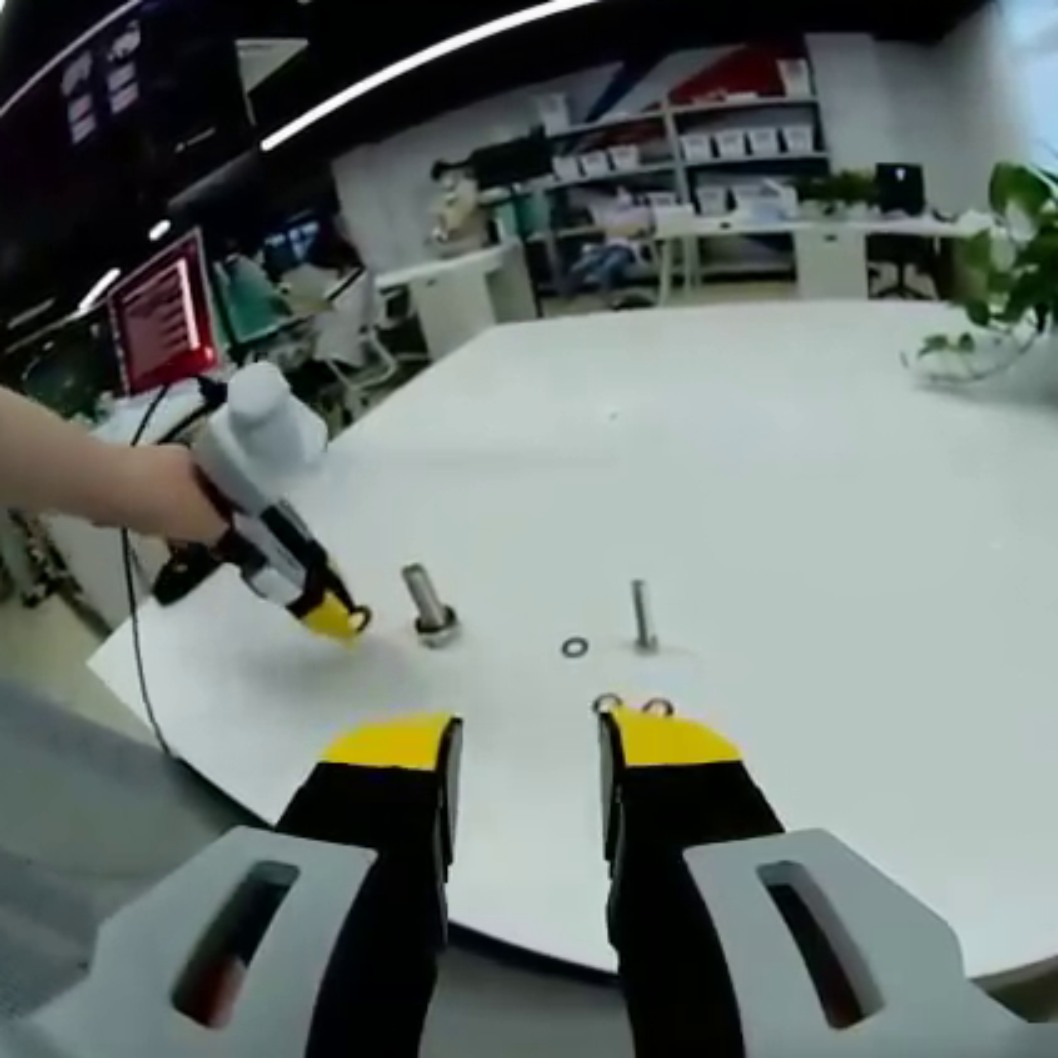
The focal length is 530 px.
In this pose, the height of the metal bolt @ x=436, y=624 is 64 millimeters.
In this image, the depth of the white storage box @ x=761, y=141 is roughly 3883 millimeters.
